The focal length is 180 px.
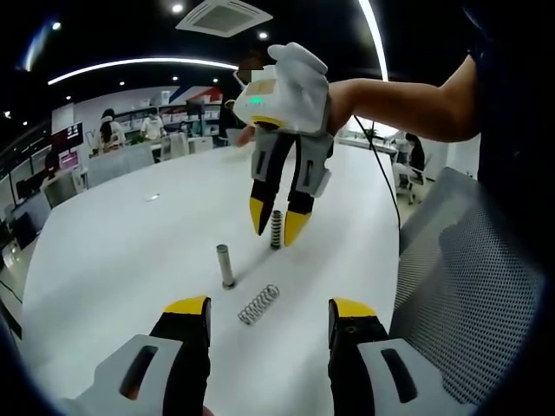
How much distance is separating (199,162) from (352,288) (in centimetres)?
86.8

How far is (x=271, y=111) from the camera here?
11.7cm

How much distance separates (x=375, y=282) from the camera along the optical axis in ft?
0.670

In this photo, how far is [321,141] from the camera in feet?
0.535

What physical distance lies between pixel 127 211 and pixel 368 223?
1.890 feet

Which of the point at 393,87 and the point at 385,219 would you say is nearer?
the point at 393,87

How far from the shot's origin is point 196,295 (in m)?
0.184

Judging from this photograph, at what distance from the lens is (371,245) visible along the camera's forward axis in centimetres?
27.4

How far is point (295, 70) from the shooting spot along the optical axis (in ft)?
0.339

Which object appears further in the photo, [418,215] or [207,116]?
[207,116]

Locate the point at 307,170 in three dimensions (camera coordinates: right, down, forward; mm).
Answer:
(32, -44, 177)

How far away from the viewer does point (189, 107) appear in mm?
3188

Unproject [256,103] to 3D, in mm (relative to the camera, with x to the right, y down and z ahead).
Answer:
(-14, -82, 117)

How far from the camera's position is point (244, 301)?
0.604ft

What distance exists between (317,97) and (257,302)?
0.672 feet

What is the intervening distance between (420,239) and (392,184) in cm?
41.4

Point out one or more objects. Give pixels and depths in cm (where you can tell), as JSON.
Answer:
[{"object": "metal pin", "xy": [226, 264], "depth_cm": 18.2}, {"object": "mesh chair", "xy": [468, 287]}, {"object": "upright spring", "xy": [276, 221], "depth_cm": 25.0}, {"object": "thin spring", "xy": [258, 303], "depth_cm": 18.1}]

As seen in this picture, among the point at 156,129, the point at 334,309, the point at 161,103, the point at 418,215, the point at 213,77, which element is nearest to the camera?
the point at 334,309
